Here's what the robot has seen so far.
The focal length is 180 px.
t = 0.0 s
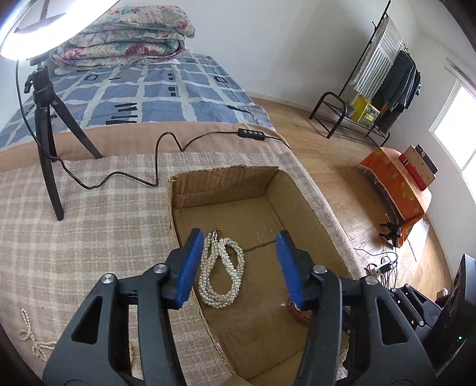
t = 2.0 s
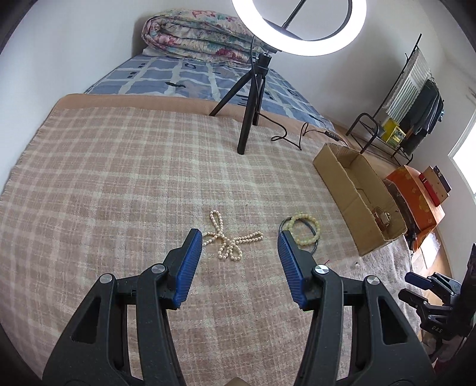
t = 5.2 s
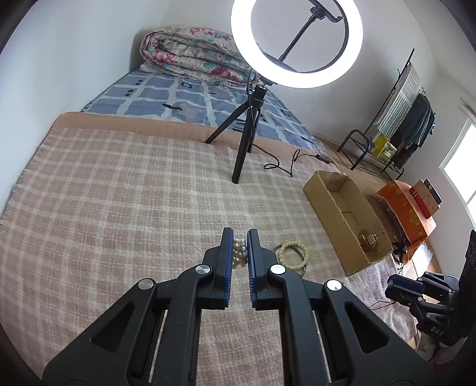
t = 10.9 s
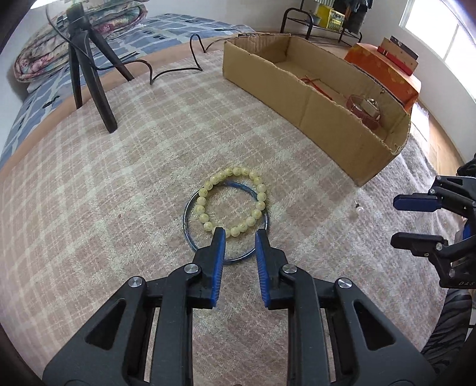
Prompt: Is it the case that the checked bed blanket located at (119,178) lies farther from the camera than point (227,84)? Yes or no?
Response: no

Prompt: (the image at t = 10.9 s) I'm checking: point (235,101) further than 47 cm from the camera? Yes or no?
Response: no

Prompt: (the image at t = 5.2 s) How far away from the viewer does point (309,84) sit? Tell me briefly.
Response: 30.1 cm, roughly.

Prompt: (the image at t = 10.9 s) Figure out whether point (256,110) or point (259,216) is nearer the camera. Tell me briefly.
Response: Pretty sure it's point (259,216).

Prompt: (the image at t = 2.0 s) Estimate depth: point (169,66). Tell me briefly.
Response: 65.0 cm or so.

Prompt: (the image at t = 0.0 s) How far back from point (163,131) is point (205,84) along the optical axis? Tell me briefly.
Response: Roughly 30.2 cm.

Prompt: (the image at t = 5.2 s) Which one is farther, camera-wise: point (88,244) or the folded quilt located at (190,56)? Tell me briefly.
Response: The folded quilt located at (190,56) sits farther back.

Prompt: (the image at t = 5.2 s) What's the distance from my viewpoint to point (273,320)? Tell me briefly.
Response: Maybe 20.4 cm.

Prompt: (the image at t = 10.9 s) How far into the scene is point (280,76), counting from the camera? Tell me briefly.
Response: Depth: 16.6 cm.

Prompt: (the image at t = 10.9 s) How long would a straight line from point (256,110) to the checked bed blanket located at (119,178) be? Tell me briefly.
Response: Straight line: 17.4 cm.

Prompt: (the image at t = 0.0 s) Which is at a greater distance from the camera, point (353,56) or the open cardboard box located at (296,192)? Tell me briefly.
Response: Point (353,56), it's more distant.

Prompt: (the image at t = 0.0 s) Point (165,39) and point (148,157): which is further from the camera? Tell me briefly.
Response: Point (165,39) is the more distant one.

